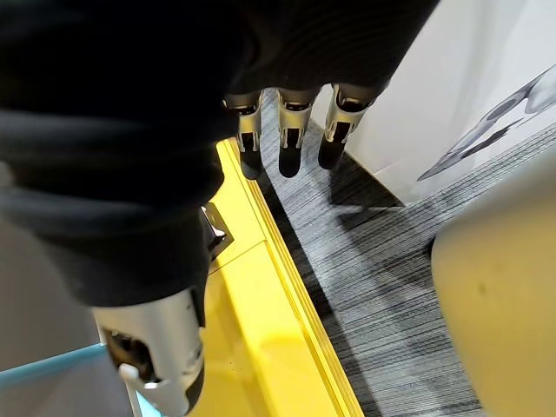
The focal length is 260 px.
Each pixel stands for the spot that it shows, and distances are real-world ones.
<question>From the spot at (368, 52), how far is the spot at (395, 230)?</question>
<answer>It's about 53.9 cm.</answer>
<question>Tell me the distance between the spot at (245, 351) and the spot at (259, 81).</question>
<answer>They're about 52.3 cm apart.</answer>
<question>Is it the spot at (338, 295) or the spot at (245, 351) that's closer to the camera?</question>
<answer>The spot at (245, 351) is nearer the lens.</answer>
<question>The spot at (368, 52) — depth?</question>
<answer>Maybe 6.1 cm.</answer>
